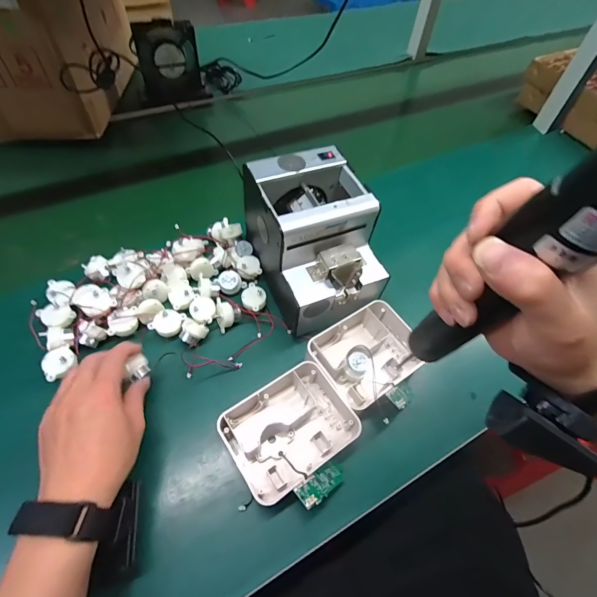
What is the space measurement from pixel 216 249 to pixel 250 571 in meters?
0.371

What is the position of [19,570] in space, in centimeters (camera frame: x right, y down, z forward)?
(-18.9, 18.4, 23.5)

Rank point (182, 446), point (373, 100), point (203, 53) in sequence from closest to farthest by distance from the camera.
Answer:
1. point (182, 446)
2. point (203, 53)
3. point (373, 100)

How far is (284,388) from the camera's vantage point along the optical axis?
41.4 centimetres

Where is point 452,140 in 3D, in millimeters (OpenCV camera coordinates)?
(457, -468, 1033)

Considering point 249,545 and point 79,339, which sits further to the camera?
point 79,339

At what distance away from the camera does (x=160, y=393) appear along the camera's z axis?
1.310ft

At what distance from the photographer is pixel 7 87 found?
0.579 m

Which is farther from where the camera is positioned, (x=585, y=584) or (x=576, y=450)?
(x=585, y=584)

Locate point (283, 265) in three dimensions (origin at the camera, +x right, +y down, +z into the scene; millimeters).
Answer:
(-17, -39, 408)

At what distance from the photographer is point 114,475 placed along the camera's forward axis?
28.9 centimetres

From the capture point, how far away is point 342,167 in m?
0.438

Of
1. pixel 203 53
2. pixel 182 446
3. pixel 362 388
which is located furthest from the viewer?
pixel 203 53

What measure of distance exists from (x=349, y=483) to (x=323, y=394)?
9.6 centimetres

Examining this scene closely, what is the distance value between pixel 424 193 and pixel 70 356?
3.625 ft

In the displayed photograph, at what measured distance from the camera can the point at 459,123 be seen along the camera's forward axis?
100.1 centimetres

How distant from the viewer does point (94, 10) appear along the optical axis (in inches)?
26.19

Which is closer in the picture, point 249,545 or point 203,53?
point 249,545

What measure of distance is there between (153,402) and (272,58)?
0.765 meters

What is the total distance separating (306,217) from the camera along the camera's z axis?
0.378 meters

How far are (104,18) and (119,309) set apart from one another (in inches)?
25.79

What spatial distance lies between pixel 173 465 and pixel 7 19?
2.199 feet

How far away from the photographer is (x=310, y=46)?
2.439 ft
